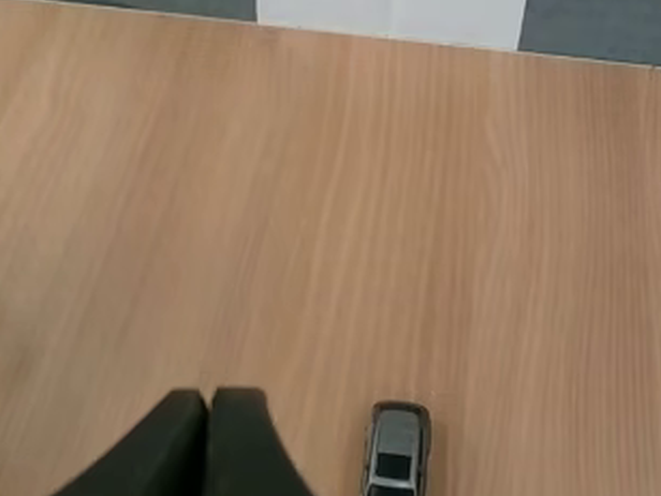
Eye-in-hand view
distance from camera to the car seen at 393,482 ... 0.34 m
point 76,78 vs point 503,329 nearer camera ... Point 503,329
camera depth of point 606,117 ... 0.46 m
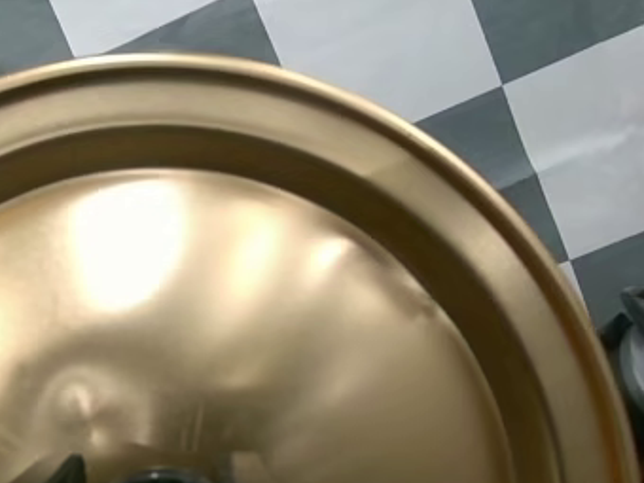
distance from camera to the golden lid seen at 184,321 ... 0.14 m
point 372,44 vs point 80,190 nearer camera ... Point 80,190
camera depth of point 429,129 ... 0.63 m
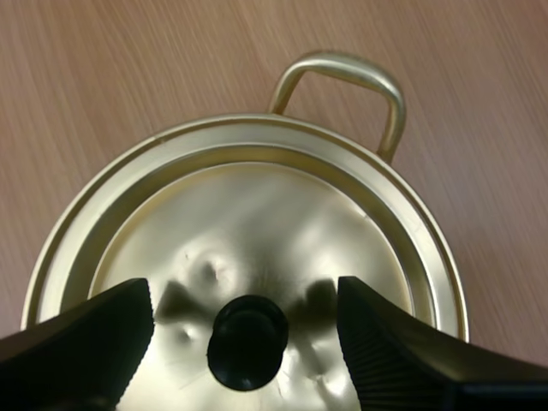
distance from camera to point 373,42 ... 0.22 m
point 470,204 vs the knob seen at 248,340 nearer camera ... The knob seen at 248,340
camera depth of point 65,169 ... 0.22 m
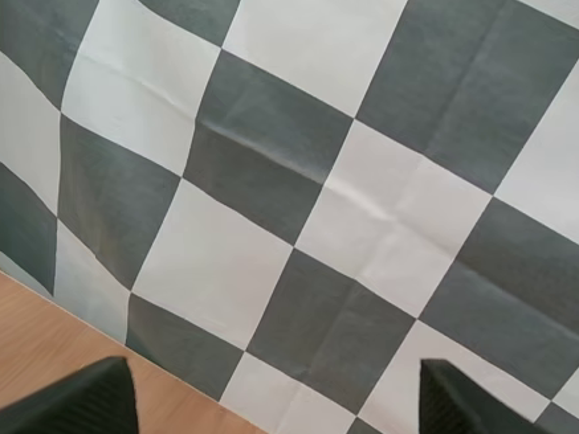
distance from camera to point 237,355 ... 0.63 m
point 501,65 vs point 237,129 nearer camera ... Point 501,65
camera depth of point 119,262 ... 0.66 m
